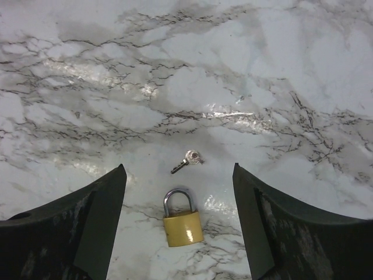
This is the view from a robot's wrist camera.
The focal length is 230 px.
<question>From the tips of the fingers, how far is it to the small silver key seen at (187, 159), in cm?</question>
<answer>8.3 cm.</answer>
